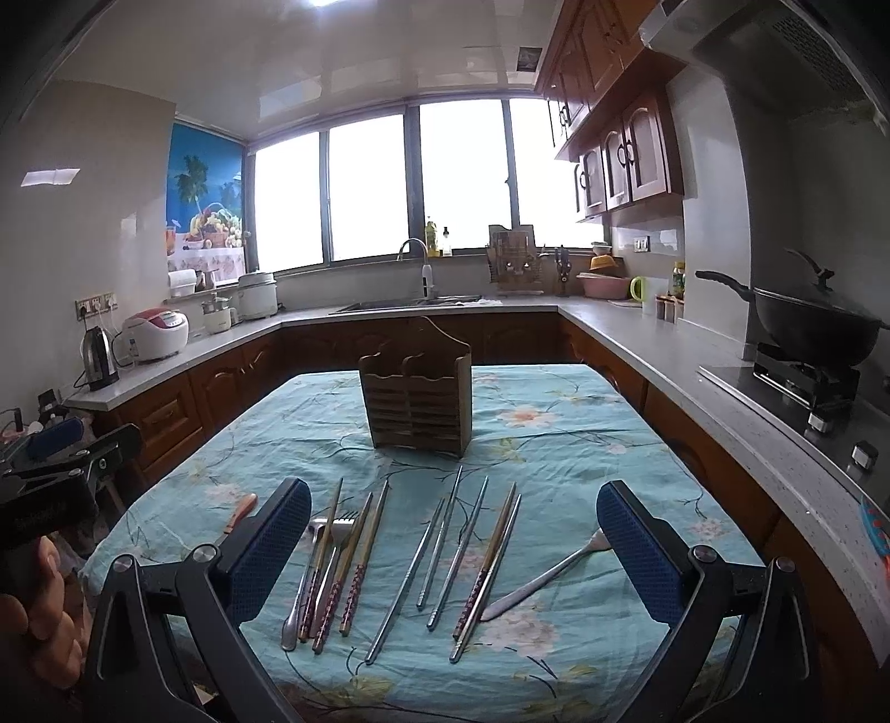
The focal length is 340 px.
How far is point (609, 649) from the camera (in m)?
0.161
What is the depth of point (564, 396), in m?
0.591
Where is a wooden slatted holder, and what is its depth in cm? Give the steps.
Position in the image: (416, 409)
Edges: (414, 317), (414, 449)
Size in the image = 449 − 317 = 132 px
Physical size ≈ 17.9 cm
Distance = focal length × physical size / size in the image = 340 × 17.9 / 132 = 46.1 cm
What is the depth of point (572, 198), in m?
2.017
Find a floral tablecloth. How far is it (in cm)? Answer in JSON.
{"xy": [557, 445], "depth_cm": 43.9}
